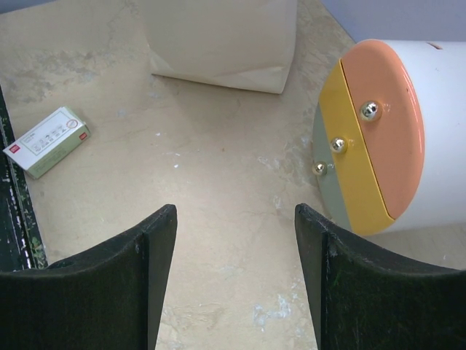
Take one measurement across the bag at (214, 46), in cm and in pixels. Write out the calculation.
Real size ≈ 25.4 cm
Endpoints: (150, 46), (294, 46)
Size in pixels = 294 - 150 = 144 px
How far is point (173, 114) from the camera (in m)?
0.529
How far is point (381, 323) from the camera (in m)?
0.064
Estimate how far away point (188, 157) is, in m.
0.499
